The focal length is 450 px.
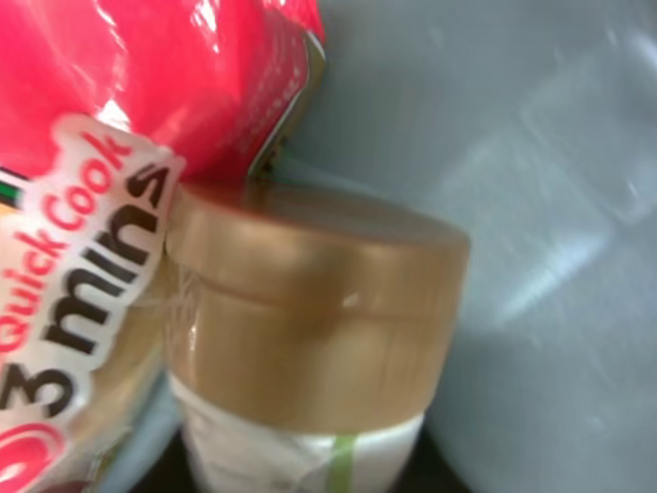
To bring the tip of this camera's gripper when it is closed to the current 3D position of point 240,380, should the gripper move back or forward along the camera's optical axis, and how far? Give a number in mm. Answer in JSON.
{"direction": "back", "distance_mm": 25}

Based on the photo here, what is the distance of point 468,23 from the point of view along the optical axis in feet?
0.406

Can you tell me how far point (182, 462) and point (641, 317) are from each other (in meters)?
0.125

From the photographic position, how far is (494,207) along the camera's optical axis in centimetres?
12.7

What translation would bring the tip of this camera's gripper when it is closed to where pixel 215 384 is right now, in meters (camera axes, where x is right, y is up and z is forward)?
(-0.010, 0.012, -0.024)

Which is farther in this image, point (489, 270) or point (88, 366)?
point (489, 270)

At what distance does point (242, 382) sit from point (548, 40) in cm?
11.8

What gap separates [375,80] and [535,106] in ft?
0.143

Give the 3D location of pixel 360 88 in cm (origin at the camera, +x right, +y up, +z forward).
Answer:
(0.9, 4.5, 12.8)

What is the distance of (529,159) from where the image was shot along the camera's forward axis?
12.6 centimetres

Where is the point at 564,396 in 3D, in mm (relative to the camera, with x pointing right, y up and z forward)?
(66, -42, 130)

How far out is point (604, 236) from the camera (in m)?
0.126

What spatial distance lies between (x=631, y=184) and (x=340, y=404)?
0.337 feet

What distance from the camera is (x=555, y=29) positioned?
0.401 feet

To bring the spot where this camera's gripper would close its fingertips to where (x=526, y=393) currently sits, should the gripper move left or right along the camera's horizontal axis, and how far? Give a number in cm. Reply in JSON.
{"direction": "right", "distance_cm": 6.5}

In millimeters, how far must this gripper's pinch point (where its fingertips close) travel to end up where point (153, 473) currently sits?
41

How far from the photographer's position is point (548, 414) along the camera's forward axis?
5.13 inches

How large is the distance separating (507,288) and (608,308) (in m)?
0.027

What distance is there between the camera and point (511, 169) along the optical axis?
0.414ft

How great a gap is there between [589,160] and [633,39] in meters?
0.032

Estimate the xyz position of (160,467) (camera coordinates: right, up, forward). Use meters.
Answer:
(-0.023, -0.030, 0.058)

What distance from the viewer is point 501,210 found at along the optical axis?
0.417ft

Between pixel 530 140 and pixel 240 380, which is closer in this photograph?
pixel 240 380

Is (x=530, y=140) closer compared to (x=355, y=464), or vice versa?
(x=355, y=464)

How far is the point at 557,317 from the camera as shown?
0.422ft
